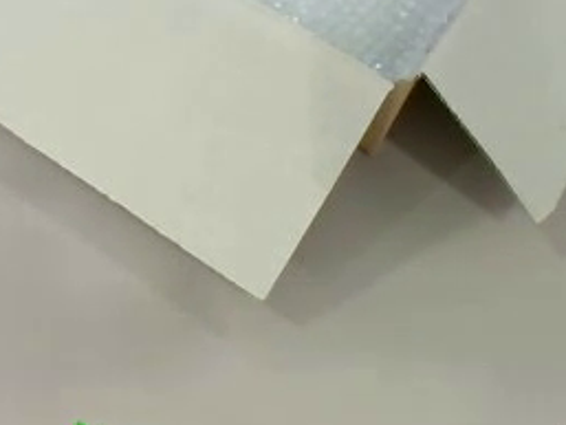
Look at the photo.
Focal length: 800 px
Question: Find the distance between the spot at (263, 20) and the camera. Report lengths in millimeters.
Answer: 370 millimeters

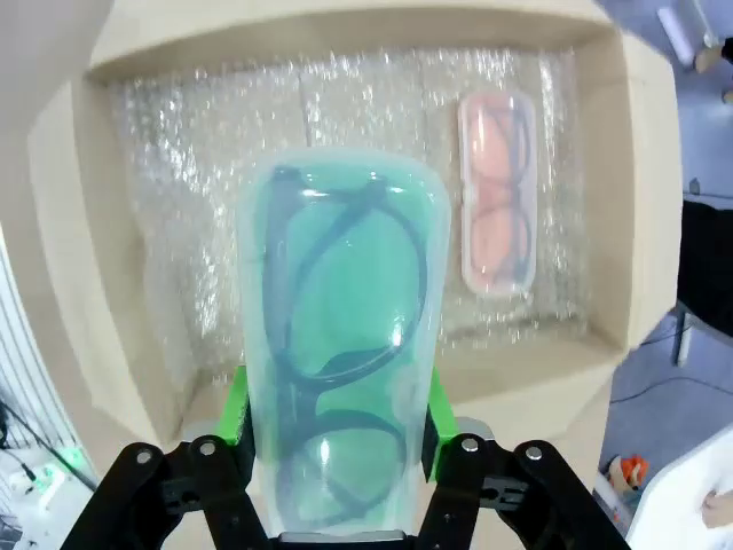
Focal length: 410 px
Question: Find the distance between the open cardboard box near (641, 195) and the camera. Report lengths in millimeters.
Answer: 253 millimeters

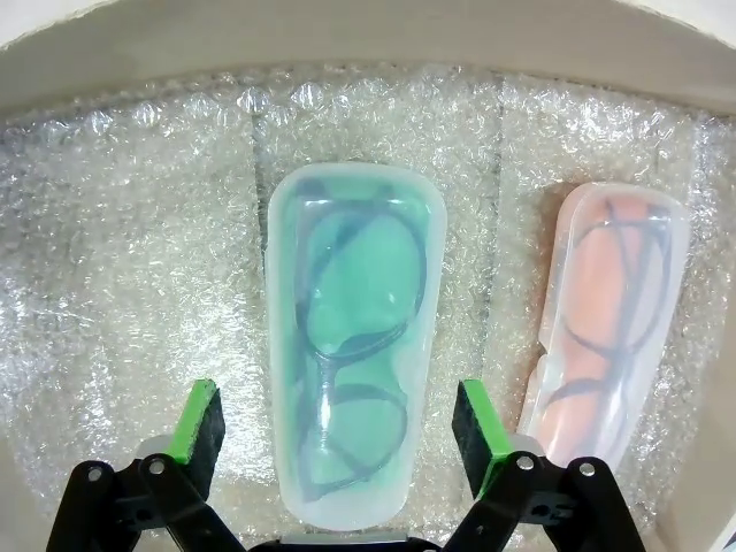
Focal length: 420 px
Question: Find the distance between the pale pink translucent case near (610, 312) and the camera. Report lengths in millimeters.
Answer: 157 millimeters

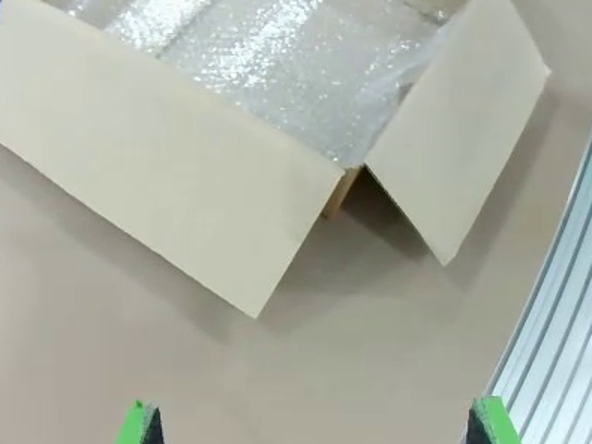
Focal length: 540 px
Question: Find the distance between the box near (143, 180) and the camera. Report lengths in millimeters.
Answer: 402 millimeters

